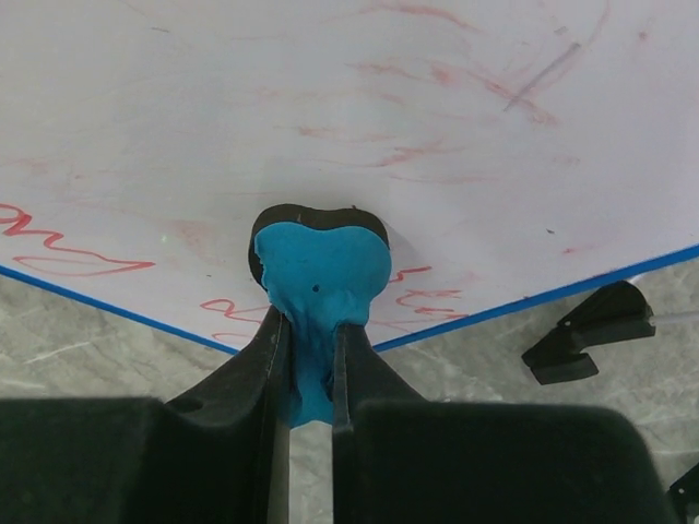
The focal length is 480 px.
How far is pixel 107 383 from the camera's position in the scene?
0.766ft

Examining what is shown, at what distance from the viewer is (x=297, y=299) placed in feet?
0.410

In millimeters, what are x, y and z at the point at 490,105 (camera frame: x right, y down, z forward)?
(29, -33, 99)

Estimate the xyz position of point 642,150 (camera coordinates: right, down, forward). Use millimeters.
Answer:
(64, -25, 105)

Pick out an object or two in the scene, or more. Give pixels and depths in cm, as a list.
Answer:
- board [413,98]: 9.9 cm
- blue eraser [319,268]: 12.3 cm

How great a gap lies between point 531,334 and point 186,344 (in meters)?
0.190

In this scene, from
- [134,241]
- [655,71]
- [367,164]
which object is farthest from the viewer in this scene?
[134,241]

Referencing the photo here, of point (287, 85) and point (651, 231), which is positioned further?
point (651, 231)

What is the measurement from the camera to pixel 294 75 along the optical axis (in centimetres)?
9.6

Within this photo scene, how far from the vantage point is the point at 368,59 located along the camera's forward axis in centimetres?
9.2

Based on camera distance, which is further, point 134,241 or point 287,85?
point 134,241

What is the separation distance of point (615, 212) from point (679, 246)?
2.6 cm

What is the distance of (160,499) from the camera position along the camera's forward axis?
4.2 centimetres

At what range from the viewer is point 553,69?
0.091 m

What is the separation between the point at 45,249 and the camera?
15.4cm

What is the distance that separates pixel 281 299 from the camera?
0.126 metres

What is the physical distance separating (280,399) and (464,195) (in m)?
0.068

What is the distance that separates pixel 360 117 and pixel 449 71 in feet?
0.069
